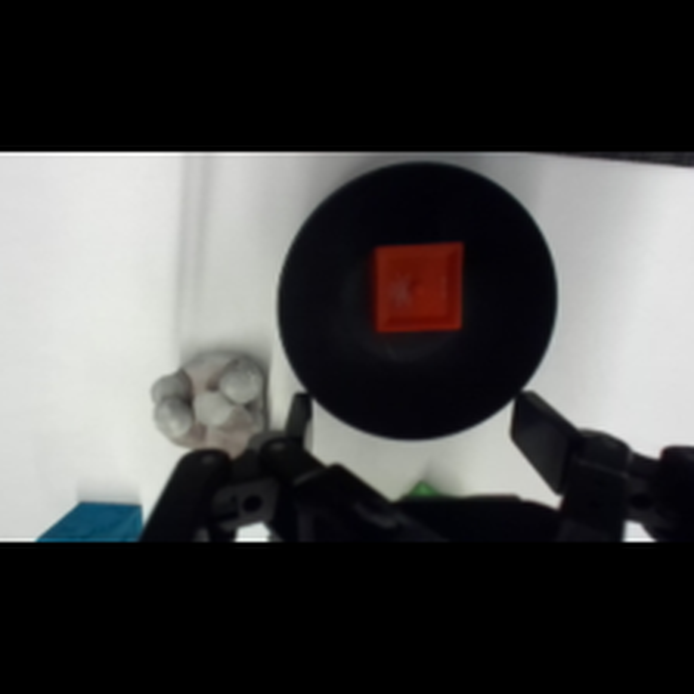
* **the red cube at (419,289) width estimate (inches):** 2.3
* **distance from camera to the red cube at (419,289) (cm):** 26.0
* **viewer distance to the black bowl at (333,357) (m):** 0.279
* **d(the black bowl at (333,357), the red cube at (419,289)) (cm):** 8.0
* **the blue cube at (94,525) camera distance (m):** 0.303
